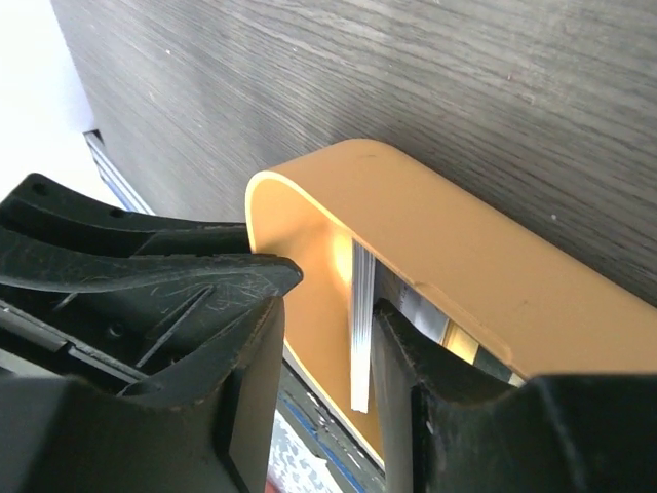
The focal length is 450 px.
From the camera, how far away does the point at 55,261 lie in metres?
0.17

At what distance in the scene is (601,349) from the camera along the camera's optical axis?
0.308ft

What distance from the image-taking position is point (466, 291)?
0.338 ft

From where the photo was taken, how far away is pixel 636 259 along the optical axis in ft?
0.34

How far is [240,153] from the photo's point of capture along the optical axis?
249 millimetres

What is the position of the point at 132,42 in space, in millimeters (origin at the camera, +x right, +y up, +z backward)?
(-133, 139, -304)

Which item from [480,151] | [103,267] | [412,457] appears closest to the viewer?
[412,457]

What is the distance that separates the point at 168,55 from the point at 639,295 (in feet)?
0.87

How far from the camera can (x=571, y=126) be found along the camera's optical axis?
0.10 m

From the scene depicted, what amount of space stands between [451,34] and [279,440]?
492 mm

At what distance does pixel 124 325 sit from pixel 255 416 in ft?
0.38

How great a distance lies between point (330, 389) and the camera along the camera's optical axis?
0.18 meters

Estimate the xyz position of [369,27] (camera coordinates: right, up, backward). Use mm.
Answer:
(12, 67, -135)

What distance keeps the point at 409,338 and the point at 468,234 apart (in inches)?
1.34

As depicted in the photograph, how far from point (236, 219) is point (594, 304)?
237 millimetres

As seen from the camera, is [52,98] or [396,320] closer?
[396,320]

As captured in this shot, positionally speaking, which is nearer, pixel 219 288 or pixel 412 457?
pixel 412 457

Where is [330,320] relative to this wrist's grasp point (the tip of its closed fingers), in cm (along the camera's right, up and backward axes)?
(0.2, -1.3, -4.7)

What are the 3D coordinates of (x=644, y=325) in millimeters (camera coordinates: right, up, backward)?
(71, -18, -98)

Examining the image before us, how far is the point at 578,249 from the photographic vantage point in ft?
0.37

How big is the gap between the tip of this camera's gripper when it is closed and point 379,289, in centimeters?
2.1

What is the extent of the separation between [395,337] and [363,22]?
96 millimetres

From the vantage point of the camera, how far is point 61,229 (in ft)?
0.60

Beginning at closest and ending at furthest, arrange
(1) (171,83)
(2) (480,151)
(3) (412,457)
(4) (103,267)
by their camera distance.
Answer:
(3) (412,457)
(2) (480,151)
(4) (103,267)
(1) (171,83)

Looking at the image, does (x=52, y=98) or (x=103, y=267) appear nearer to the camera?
(x=103, y=267)

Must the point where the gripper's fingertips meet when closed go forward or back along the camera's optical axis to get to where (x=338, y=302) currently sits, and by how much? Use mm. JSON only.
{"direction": "forward", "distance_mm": 48}

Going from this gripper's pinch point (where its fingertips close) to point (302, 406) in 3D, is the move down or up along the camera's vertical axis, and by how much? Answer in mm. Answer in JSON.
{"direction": "down", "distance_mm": 120}
